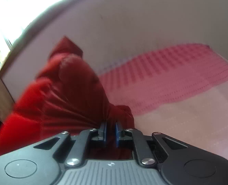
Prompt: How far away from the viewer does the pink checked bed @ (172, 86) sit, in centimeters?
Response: 27.7 centimeters or so.

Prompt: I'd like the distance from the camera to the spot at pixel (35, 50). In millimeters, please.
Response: I'd estimate 570 millimeters.

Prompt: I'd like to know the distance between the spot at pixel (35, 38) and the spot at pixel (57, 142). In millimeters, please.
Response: Straight line: 669 millimeters.

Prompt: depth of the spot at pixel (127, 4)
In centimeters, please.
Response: Approximately 37.8 centimeters.

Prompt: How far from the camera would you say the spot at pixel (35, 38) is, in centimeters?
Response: Around 53.0 centimeters.

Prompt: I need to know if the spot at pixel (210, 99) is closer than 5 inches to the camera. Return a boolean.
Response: false

